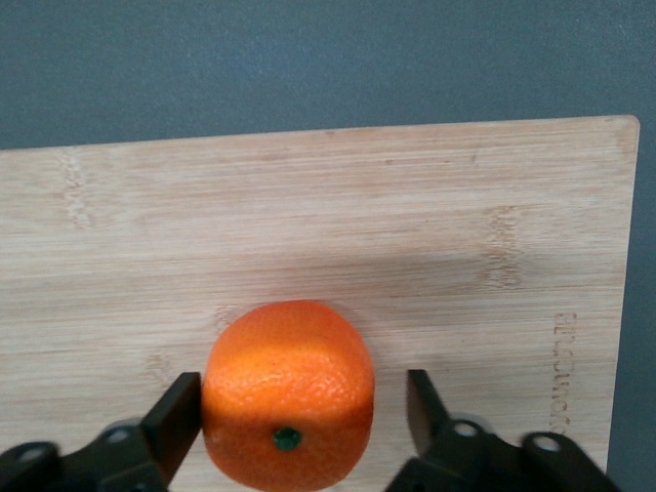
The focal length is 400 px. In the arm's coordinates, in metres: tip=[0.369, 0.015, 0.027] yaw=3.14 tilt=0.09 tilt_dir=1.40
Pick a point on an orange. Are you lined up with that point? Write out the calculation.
Orange: at (287, 394)
Spot straight below the gripper: (306, 400)
Gap right in the picture ≈ -0.002 m
Gap up in the picture ≈ 0.023 m
Picture right, in the arm's axes = (cos(yaw), sin(yaw)) = (cos(3.14), sin(3.14)) = (-1.000, 0.002)
Picture up, in the arm's axes = (-sin(yaw), cos(yaw)) = (-0.002, -1.000)
Move = gap right * picture right + gap up * picture up = -0.002 * (-1.000, 0.002) + 0.023 * (-0.002, -1.000) = (0.002, -0.023) m
New position = tip + move = (0.369, 0.015) + (0.002, -0.023) = (0.371, -0.008) m
Distance to move = sqrt(0.002^2 + (-0.023)^2) = 0.023 m
Lined up (within 0.02 m)? 0.023 >= 0.02, so no
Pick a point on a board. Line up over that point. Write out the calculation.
Board: at (432, 227)
Spot straight below the gripper: (306, 400)
Gap right in the picture ≈ 0.055 m
Gap up in the picture ≈ 0.069 m
Picture right, in the arm's axes = (cos(yaw), sin(yaw)) = (cos(3.14), sin(3.14)) = (-1.000, 0.002)
Picture up, in the arm's axes = (-sin(yaw), cos(yaw)) = (-0.002, -1.000)
Move = gap right * picture right + gap up * picture up = 0.055 * (-1.000, 0.002) + 0.069 * (-0.002, -1.000) = (-0.055, -0.069) m
New position = tip + move = (0.369, 0.015) + (-0.055, -0.069) = (0.314, -0.054) m
Distance to move = sqrt((-0.055)^2 + (-0.069)^2) = 0.088 m
Lined up already (within 0.02 m)? 0.088 >= 0.02, so no
